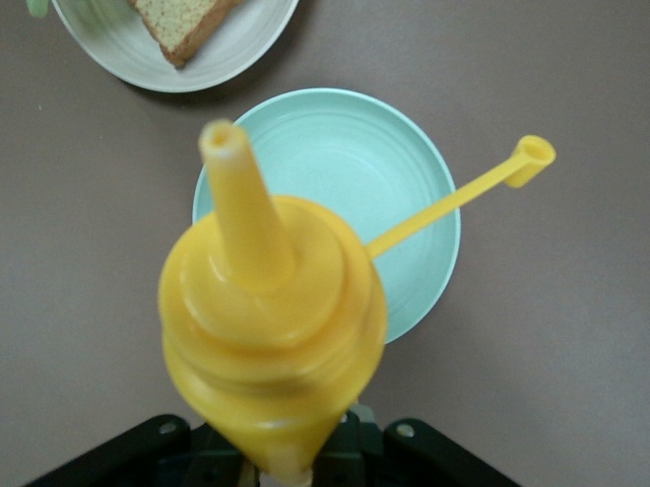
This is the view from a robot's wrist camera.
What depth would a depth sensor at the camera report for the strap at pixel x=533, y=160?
Its depth is about 147 millimetres.
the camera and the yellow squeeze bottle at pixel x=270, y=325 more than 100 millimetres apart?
no
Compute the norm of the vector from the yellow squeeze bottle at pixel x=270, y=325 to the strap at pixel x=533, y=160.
Best guess: 125 millimetres.
